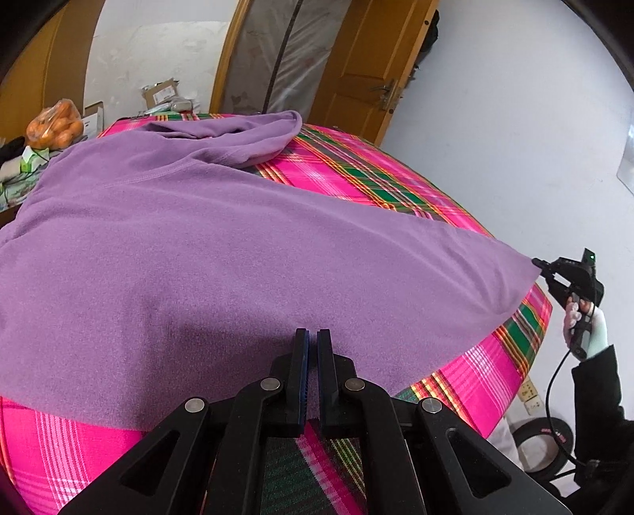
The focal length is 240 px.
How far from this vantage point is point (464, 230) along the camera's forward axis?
0.330 meters

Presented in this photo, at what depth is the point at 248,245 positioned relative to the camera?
0.537 feet

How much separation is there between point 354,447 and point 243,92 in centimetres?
207.2

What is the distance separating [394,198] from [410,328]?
251 mm

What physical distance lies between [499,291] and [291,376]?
0.296 metres

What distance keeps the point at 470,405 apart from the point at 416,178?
52.2cm

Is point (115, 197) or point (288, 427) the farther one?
point (115, 197)

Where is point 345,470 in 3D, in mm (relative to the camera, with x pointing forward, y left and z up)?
(88, -14, -94)

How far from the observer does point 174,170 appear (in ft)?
0.602

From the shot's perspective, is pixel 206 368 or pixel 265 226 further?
pixel 265 226

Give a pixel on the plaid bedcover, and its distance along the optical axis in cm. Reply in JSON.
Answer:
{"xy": [357, 178], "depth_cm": 36.4}

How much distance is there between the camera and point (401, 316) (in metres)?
0.167

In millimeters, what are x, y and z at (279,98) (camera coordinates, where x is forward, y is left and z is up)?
(1607, 301, 1412)

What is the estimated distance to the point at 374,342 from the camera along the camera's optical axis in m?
0.144

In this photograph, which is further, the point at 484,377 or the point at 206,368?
the point at 484,377

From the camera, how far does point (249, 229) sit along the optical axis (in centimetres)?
17.5

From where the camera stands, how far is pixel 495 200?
838 mm

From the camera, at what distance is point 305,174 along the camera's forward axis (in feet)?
1.026
